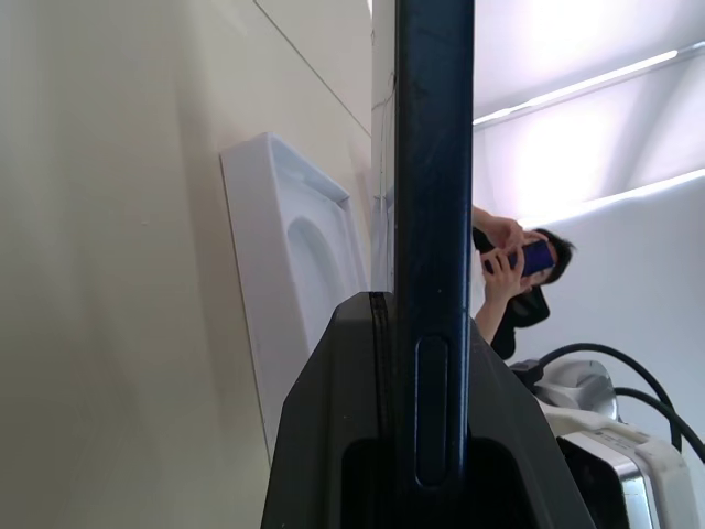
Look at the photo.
So how far away from us is the spot at (314,77) in this picture?
a. 20.0 cm
b. 53.8 cm
c. 88.3 cm
d. 32.8 cm
d
So how far away from us is the person at (513,265) in this picture?
a. 45.3 cm
b. 91.6 cm
b
So how far away from us is the phone at (435,165) in this picture?
a. 5.7 cm
b. 3.7 cm
a
So how far away from us is the spot at (354,237) in this picture?
a. 48.1 cm
b. 30.3 cm
b
So how far away from us is the spot at (206,19) in this picture?
a. 19.2 cm
b. 9.0 cm
a
So how far away from us is the spot at (261,352) in this picture?
a. 9.7 cm
b. 16.3 cm
b
For my depth test, please say which of the spot at (161,226) and the spot at (245,173) is the farther object.
a. the spot at (161,226)
b. the spot at (245,173)
b
please estimate depth for the spot at (418,488)
a. 5.7 cm
b. 8.6 cm
c. 13.0 cm
d. 3.8 cm
a
